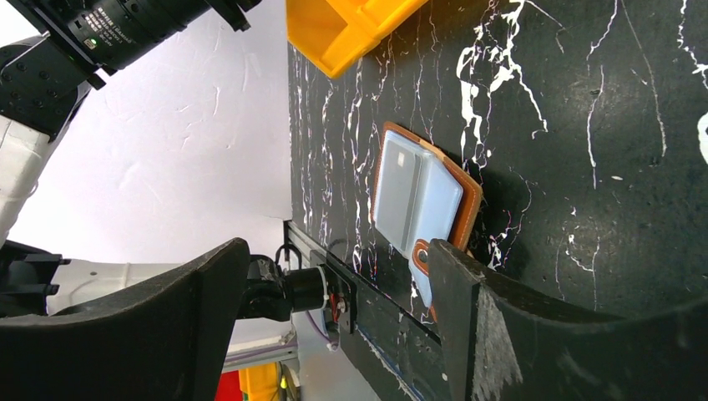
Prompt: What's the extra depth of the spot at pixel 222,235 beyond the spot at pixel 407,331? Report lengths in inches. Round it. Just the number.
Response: 17

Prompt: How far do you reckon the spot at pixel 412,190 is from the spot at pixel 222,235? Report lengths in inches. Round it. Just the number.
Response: 23

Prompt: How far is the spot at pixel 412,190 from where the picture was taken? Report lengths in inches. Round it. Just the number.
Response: 12

